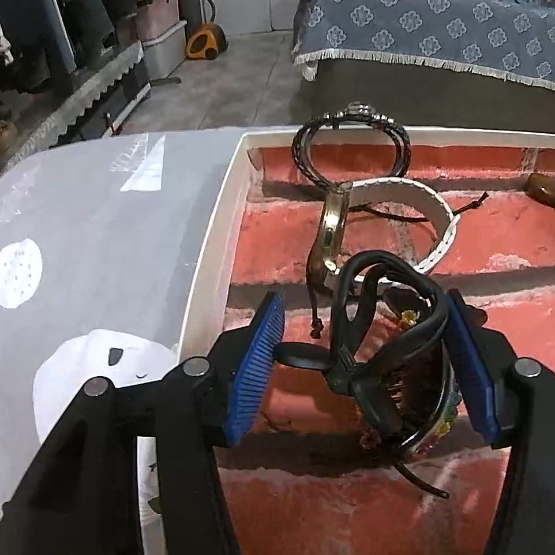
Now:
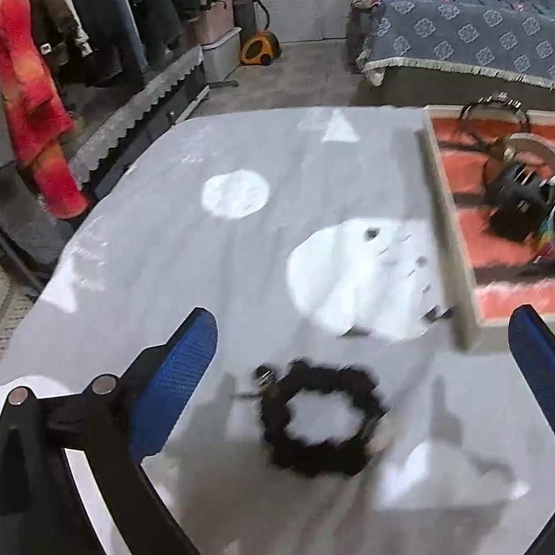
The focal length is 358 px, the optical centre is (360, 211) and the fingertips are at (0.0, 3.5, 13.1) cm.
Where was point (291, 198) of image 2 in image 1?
[61, 283]
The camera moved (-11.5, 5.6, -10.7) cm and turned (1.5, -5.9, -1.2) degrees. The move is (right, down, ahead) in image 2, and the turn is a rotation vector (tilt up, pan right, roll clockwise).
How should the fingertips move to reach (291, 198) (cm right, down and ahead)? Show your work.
Match in image 1: (61, 283)
Lens distortion: too large to triangulate
Estimated depth ≈ 28.2 cm
Right of the camera = (x - centre x) * depth / focal length = (291 - 360) * 28.2 / 358 = -5.4 cm
Down from the camera = (y - centre y) * depth / focal length = (198 - 211) * 28.2 / 358 = -1.0 cm
Offset = (right, down, depth) - fingertips = (-5.4, -1.0, 28.2) - (0.0, 3.5, 13.1) = (-5.4, -4.5, 15.1) cm
Is that point where the fingertips would close? no
